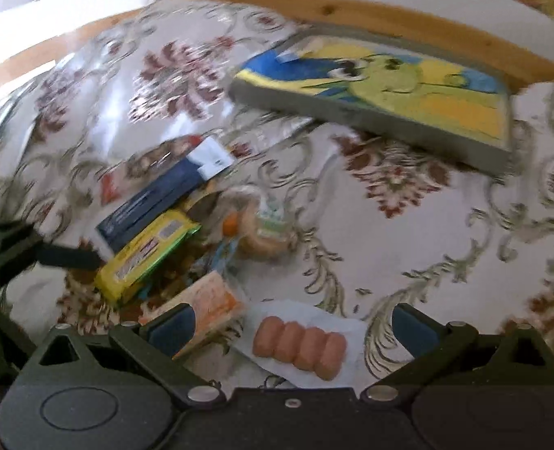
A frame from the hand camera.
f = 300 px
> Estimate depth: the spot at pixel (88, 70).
It's about 399 mm away.
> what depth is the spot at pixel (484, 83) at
That's 358 mm.
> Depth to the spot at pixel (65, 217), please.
It's roughly 274 mm from the lens.
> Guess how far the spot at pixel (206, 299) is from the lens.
Around 197 mm.
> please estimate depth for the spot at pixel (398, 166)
Maybe 279 mm.
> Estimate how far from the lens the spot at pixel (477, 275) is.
Approximately 217 mm.
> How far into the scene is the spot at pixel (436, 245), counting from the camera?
I'd estimate 242 mm.
